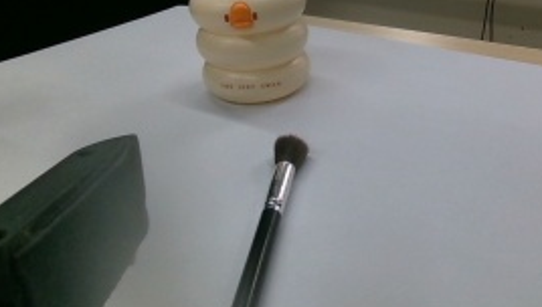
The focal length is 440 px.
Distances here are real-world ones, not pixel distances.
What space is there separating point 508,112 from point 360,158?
135 mm

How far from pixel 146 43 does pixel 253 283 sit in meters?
0.449

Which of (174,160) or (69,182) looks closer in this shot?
(69,182)

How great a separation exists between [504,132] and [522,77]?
108 mm

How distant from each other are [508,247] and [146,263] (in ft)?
0.634

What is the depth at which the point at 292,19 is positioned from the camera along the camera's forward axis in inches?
14.40

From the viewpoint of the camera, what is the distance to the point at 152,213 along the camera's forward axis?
287mm

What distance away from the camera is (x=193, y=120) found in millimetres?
387

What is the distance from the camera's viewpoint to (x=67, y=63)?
0.549 meters

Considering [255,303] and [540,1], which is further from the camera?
[540,1]

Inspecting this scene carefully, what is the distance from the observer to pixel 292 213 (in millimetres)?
269

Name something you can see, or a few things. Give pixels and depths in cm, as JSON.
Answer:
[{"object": "makeup brush", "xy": [265, 231], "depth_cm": 24.7}]

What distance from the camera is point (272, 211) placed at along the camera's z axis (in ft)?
0.849

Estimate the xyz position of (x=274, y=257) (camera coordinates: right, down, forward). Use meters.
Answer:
(0.002, 0.055, 0.241)

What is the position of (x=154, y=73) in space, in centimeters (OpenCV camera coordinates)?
(-12.5, -8.8, 48.9)

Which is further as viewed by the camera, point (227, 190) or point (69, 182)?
point (227, 190)

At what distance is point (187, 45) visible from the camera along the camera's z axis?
1.846 feet

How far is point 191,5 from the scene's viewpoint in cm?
37.3
